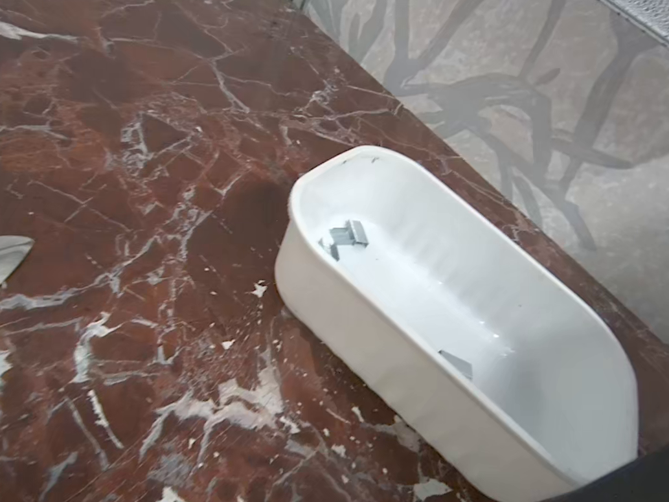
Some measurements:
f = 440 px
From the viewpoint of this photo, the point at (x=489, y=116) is 65.4 cm away.
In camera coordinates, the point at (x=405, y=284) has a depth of 37.0 cm.
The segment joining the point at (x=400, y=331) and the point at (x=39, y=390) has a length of 18.1 cm.
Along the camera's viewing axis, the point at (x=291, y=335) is 28.1 cm out.
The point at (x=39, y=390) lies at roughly 18.8 cm from the camera.
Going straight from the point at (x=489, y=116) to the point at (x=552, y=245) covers 19.6 cm.
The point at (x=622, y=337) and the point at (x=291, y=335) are 39.7 cm apart.
